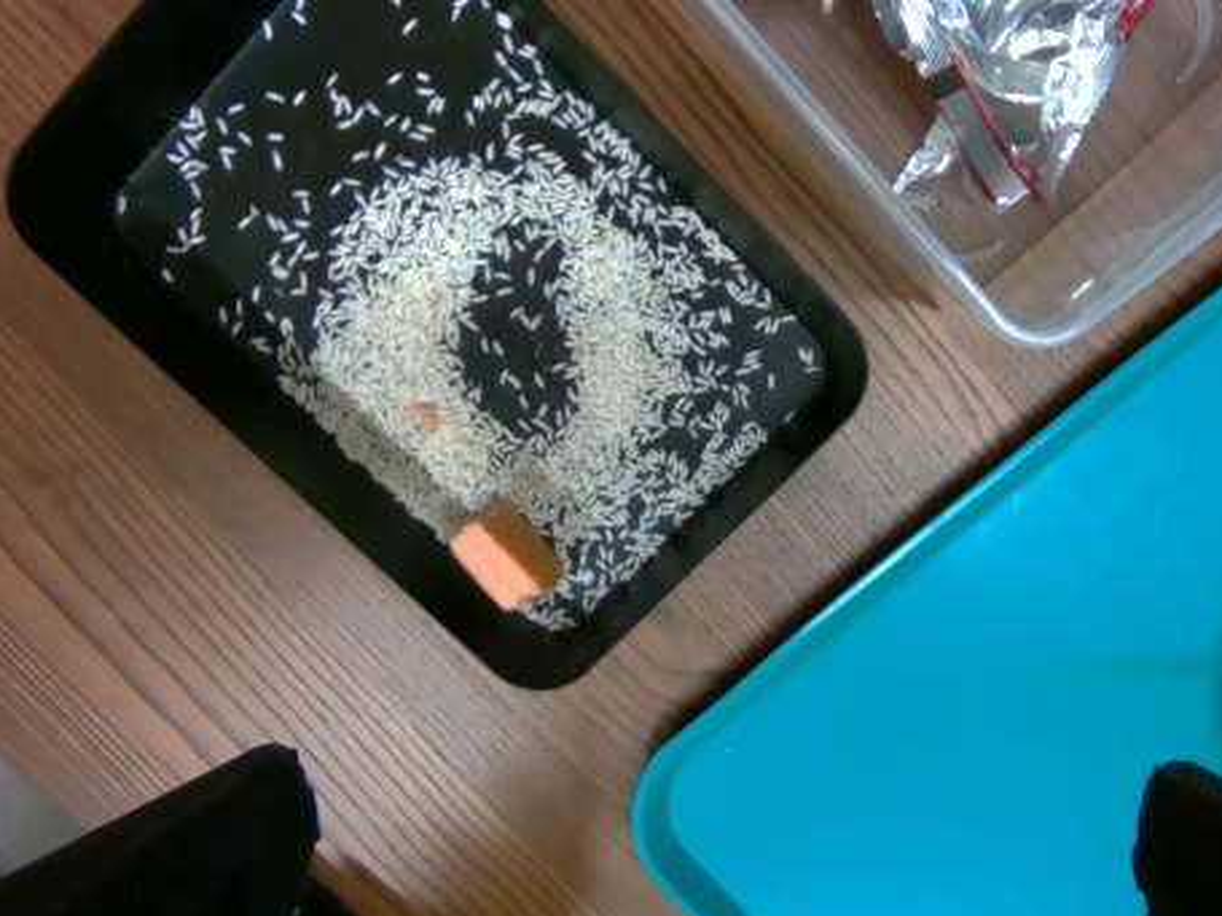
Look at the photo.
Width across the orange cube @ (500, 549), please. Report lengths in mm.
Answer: 36 mm
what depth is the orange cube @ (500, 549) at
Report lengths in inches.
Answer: 12.7 in
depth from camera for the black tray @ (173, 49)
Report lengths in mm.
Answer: 307 mm
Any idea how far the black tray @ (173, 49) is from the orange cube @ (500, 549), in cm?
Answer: 21.2 cm
